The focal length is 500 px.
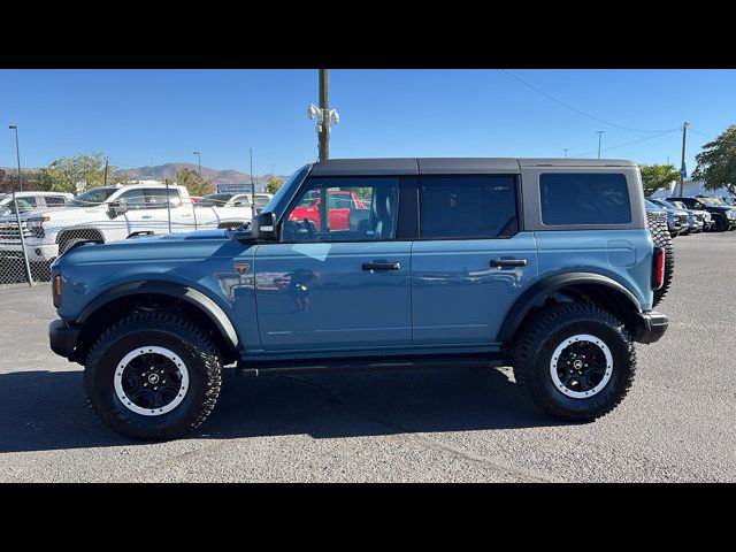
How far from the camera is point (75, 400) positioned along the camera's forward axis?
4293mm

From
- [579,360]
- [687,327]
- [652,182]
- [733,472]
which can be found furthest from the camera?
[652,182]

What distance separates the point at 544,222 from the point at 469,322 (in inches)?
38.1

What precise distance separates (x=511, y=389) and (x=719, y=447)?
1.60 m

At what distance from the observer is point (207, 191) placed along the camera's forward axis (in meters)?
61.3

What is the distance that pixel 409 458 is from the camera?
10.8ft

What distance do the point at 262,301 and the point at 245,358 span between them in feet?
1.59

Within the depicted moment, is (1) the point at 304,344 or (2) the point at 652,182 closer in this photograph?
(1) the point at 304,344

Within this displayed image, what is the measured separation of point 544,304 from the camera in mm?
3973

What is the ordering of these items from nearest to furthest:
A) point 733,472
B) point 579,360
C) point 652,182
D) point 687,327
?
point 733,472
point 579,360
point 687,327
point 652,182

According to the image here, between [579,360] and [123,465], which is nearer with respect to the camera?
[123,465]

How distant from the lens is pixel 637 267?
151 inches

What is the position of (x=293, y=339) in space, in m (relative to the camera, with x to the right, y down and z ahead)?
(-0.55, 0.47, 3.71)

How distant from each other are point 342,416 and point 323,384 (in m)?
0.75

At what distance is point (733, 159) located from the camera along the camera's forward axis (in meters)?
42.2

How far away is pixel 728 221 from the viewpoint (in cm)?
2555

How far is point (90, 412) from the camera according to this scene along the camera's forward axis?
13.3ft

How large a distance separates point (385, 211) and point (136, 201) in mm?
10022

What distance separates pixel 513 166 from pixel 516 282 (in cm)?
91

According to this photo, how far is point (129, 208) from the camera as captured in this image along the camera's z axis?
456 inches

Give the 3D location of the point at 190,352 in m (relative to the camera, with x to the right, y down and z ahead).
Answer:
(-1.26, 0.54, 3.55)

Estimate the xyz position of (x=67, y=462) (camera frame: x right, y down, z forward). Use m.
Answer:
(-1.96, 1.22, 3.26)

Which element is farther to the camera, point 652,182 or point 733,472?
point 652,182
